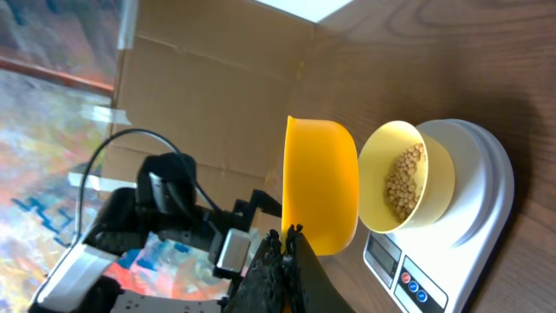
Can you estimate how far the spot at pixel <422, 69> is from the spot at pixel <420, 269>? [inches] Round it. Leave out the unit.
11
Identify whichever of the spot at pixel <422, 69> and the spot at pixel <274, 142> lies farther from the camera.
spot at pixel <274, 142>
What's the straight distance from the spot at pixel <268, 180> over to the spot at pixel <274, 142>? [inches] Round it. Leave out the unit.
6
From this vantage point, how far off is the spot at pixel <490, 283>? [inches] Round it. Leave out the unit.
10
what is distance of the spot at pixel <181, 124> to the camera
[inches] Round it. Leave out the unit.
40
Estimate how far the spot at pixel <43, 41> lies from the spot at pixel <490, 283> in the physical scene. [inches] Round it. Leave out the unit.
48
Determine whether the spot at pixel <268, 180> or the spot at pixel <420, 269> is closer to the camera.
spot at pixel <420, 269>
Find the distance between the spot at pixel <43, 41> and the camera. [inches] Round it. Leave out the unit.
35
